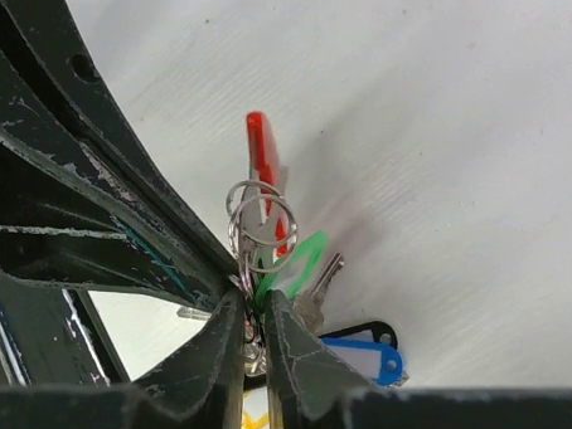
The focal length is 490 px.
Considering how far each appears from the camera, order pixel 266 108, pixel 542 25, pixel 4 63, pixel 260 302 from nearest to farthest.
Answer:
pixel 4 63 < pixel 260 302 < pixel 542 25 < pixel 266 108

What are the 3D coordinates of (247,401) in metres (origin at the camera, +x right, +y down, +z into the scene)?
(-0.022, 0.109, 0.278)

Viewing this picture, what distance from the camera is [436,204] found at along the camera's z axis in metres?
0.263

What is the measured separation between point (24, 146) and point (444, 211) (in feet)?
0.669

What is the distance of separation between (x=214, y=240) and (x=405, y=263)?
0.474ft

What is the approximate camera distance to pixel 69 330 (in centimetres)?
32.6

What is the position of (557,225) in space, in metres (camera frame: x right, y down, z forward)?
(0.131, 0.006, 0.243)

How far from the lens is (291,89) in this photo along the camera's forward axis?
30.1cm

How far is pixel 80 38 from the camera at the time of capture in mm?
141

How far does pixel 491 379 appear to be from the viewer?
24.0cm

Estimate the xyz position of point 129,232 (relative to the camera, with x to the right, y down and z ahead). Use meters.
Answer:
(-0.045, 0.005, 0.139)

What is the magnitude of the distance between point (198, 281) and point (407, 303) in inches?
5.95

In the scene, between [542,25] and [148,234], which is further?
[542,25]

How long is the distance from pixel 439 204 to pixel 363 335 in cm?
8.0

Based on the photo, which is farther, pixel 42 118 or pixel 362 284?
pixel 362 284

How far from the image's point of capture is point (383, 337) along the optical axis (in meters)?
0.259

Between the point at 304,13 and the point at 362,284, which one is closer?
the point at 362,284

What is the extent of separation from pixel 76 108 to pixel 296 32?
201 millimetres

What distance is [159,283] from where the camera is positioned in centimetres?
14.7

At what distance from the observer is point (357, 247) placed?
0.893 feet

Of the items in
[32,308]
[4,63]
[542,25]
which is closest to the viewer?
[4,63]

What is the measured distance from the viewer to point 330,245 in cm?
27.7

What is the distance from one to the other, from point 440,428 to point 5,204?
0.154 meters
